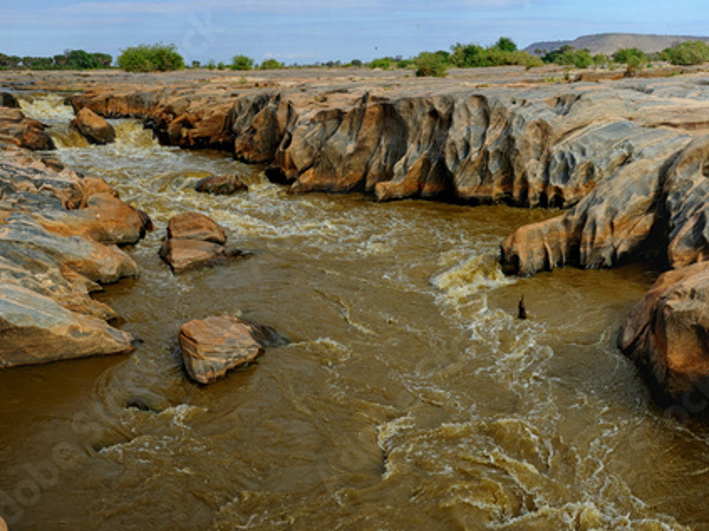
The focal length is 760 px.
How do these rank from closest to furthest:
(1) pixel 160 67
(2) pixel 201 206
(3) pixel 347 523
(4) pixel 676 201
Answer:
(3) pixel 347 523 → (4) pixel 676 201 → (2) pixel 201 206 → (1) pixel 160 67

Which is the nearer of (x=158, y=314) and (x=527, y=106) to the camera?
(x=158, y=314)

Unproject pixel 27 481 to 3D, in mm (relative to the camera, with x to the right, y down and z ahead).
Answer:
(-3221, 2141, 7107)

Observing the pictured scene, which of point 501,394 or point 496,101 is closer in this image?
point 501,394

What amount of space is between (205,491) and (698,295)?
18.5ft

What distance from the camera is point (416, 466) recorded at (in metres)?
7.88

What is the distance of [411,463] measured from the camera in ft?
26.1

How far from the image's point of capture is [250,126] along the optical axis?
26708mm

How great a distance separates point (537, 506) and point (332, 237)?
33.2ft

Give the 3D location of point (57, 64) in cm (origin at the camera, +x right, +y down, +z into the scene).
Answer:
(-3068, -2084, 7362)

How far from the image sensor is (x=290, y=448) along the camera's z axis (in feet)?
26.7

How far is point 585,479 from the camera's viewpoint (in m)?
7.85

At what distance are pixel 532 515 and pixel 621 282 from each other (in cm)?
723

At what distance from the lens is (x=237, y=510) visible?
23.0ft

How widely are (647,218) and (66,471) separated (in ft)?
37.4

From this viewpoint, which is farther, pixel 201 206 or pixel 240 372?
pixel 201 206

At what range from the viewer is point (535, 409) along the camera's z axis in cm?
920

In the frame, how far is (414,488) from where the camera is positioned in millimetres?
7522

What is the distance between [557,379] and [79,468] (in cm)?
586

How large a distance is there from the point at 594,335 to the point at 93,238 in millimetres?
9262

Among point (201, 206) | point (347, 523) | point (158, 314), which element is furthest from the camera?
point (201, 206)

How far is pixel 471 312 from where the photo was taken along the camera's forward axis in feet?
40.3

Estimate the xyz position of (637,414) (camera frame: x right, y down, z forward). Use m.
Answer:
(3.04, 1.63, 9.11)
